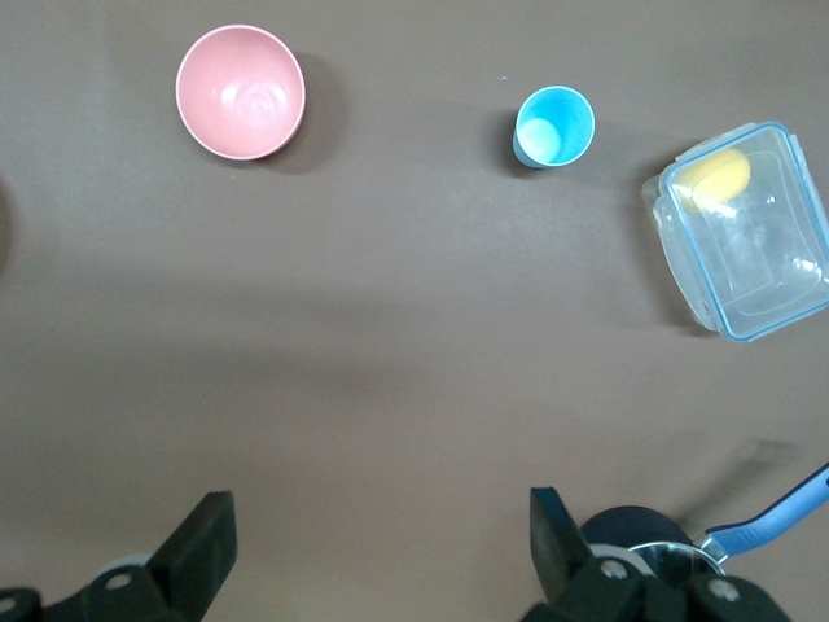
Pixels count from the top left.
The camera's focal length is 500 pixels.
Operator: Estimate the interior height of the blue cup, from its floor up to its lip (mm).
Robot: 69 millimetres.
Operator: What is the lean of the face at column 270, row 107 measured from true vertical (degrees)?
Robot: 85 degrees.
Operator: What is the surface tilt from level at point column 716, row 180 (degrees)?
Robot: 9 degrees.
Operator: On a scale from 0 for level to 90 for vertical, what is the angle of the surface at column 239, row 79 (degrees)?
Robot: 23 degrees.
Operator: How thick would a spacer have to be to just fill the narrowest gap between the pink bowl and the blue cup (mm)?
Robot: 224 millimetres.
